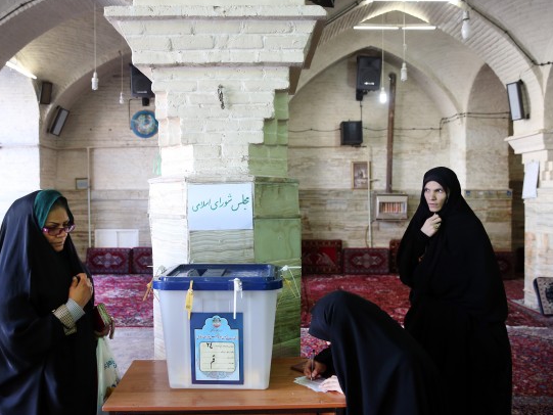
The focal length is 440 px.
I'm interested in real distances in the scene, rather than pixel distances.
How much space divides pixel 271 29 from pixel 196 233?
109 centimetres

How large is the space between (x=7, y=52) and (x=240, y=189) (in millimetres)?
6255

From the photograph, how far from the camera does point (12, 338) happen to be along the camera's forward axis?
1.72m

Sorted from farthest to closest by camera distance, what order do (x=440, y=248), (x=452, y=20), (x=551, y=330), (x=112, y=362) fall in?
(x=452, y=20) → (x=551, y=330) → (x=440, y=248) → (x=112, y=362)

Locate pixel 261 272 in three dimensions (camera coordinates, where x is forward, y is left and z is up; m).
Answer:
(1.85, 0.06, -0.27)

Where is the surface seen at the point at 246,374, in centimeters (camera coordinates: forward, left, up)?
(171, 12, -65)

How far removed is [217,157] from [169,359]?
1014mm

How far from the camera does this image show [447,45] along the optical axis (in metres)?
8.67

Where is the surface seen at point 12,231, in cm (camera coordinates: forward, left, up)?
(190, 114, -10)

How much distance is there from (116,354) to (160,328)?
9.21 feet

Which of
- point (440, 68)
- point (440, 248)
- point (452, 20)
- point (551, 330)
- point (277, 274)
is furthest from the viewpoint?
point (440, 68)

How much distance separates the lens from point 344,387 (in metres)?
1.74

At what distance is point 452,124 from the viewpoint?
9.60 m

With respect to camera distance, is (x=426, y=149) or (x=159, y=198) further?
(x=426, y=149)

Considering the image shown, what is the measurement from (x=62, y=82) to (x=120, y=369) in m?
7.00

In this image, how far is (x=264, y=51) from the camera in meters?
2.22

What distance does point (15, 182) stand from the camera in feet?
29.8

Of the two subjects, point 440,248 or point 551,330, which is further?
point 551,330

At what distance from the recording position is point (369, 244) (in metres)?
9.80

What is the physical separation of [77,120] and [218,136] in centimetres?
887

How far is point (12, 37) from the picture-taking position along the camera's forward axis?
6381 mm

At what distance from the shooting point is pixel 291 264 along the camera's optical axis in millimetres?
2437
